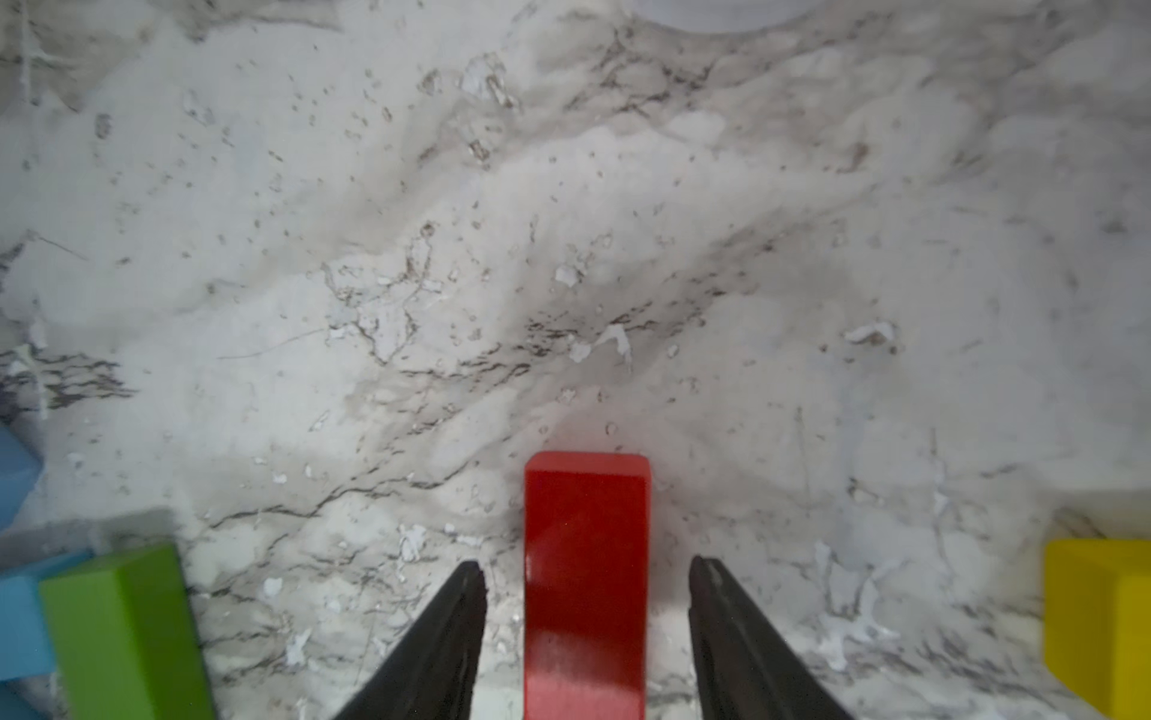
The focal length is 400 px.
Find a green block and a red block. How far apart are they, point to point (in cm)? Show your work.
Green block: pixel (117, 613), depth: about 11.1 cm
Red block: pixel (585, 491), depth: about 9.3 cm
Difference across the image: about 13.4 cm
Depth difference = 11.1 - 9.3 = 1.8 cm
Straight-line distance = sqrt(difference across the image^2 + depth difference^2) = sqrt(13.4^2 + 1.8^2) = 13.5 cm
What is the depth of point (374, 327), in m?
0.114
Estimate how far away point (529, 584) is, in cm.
9.7
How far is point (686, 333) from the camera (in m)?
0.103
